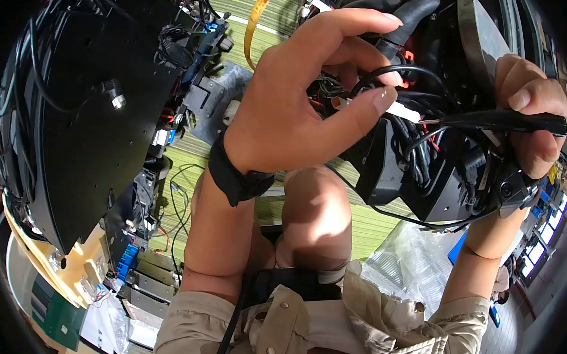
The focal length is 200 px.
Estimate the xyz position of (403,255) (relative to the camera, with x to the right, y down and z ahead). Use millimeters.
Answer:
(661, 439, 878)

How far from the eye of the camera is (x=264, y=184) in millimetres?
144

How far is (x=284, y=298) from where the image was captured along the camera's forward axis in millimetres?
198

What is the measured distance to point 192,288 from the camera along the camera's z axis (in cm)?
18.7

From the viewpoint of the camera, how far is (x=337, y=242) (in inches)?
11.58

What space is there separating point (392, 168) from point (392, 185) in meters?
0.02

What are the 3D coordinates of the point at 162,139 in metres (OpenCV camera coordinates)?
(-0.277, -0.084, 0.386)

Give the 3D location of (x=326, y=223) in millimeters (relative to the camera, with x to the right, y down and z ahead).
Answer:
(63, 68, 278)

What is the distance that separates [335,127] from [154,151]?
1.875ft

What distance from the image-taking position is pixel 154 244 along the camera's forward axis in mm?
850

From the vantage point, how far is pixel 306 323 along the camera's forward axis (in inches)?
6.63

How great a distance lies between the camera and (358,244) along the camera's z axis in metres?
1.04

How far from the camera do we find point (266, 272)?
1.143 ft

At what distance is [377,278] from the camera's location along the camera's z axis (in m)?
0.94
